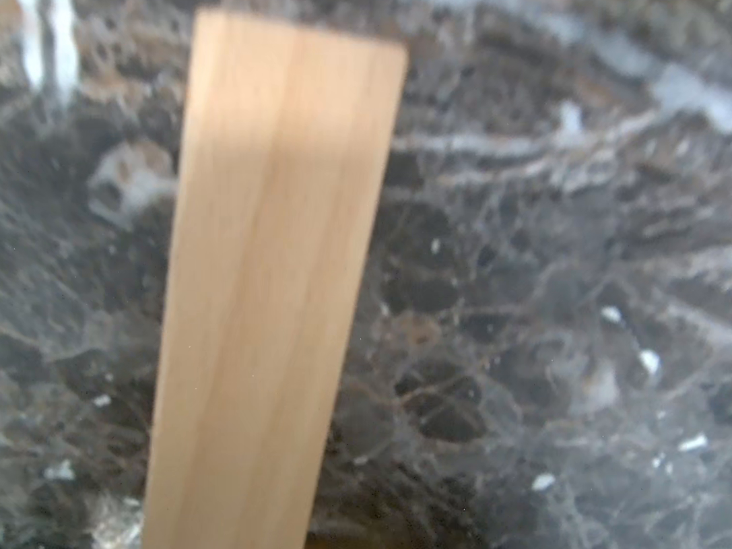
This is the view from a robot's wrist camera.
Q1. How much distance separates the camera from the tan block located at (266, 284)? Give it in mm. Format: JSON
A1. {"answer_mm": 68}

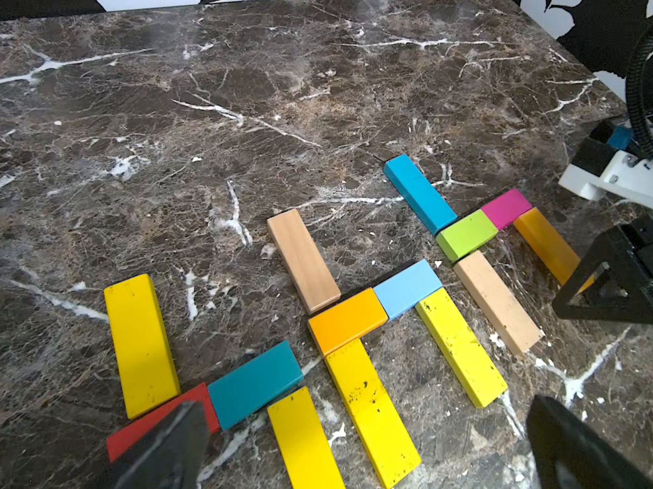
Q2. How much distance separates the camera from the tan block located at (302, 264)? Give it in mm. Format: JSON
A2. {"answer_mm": 291}

